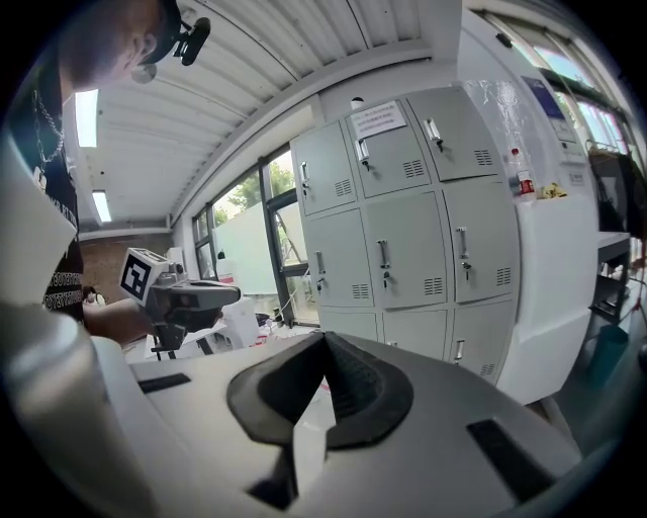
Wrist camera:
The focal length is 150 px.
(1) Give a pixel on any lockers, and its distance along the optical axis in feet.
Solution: (404, 234), 1.7 feet
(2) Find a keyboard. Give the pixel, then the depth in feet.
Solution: I don't see any keyboard in this image.
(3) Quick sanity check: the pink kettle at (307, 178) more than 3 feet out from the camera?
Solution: No pink kettle in view, so I can't say.
